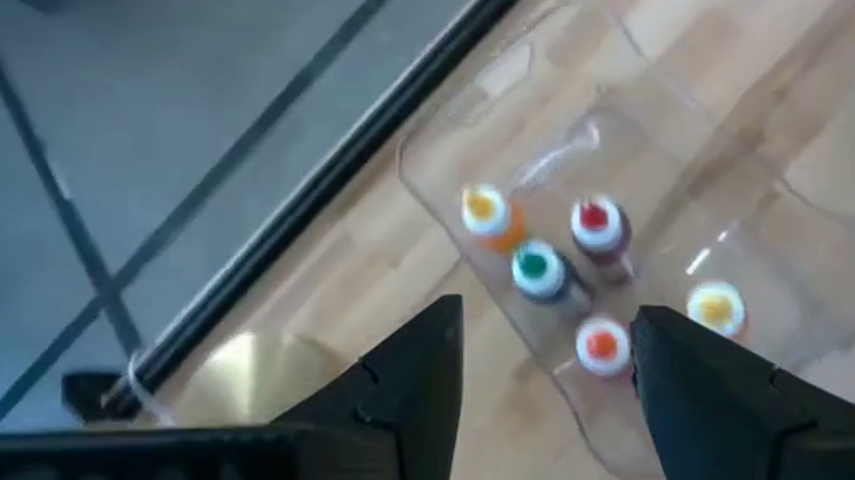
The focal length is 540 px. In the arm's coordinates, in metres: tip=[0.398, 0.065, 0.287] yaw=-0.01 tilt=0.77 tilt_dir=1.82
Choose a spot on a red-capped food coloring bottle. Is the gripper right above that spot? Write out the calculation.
Red-capped food coloring bottle: at (601, 228)
Spot straight below the gripper: (624, 409)
Offset right in the picture: about 0.000 m
Offset up in the picture: about 0.090 m
Picture right, in the arm's axes = (cos(yaw), sin(yaw)) = (cos(-0.01), sin(-0.01)) = (1.000, -0.010)
Picture up, in the arm's axes = (-sin(yaw), cos(yaw)) = (0.010, 1.000)
Move = offset right * picture right + offset up * picture up = 0.000 * (1.000, -0.010) + 0.090 * (0.010, 1.000) = (0.001, 0.090) m
Goal = tip + move = (0.398, 0.065) + (0.001, 0.090) = (0.399, 0.155) m
Distance to move = sqrt(0.001^2 + 0.090^2) = 0.090 m
Lined up (within 0.02 m)? 0.090 >= 0.02, so no
